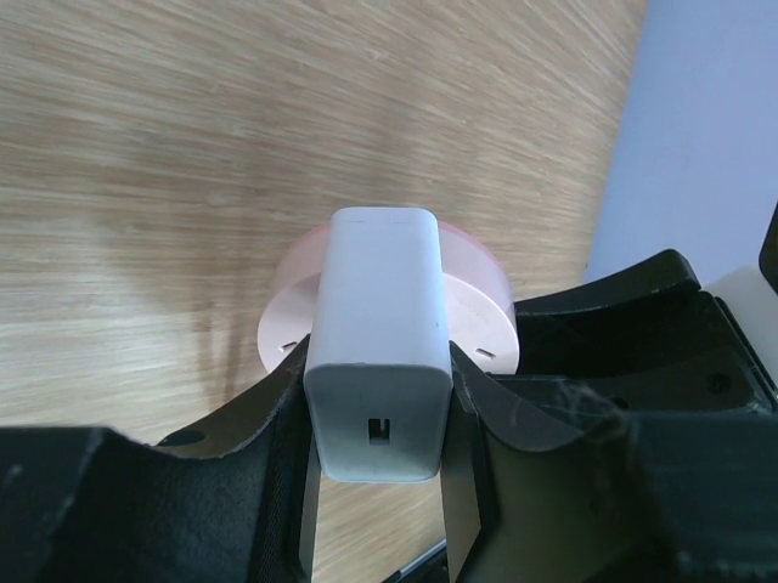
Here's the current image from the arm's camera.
Operator: teleop here, will the white plug fit between the pads at 70mm open?
Robot: yes
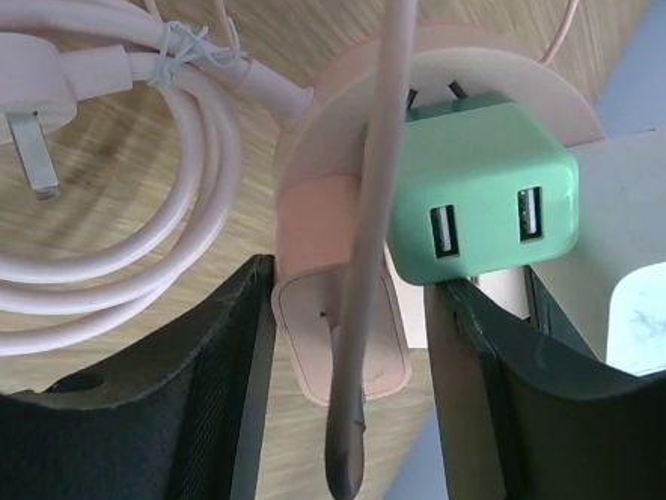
Operator: teleop here, will the plug located at column 487, row 189 fit between the pads at 73mm open?
Robot: yes
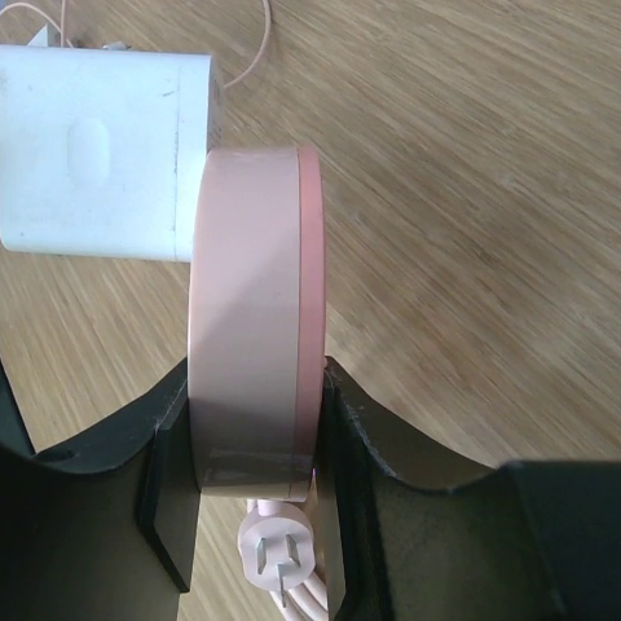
Operator: teleop here, will the pink socket fit between the pads at 10mm open?
Robot: no
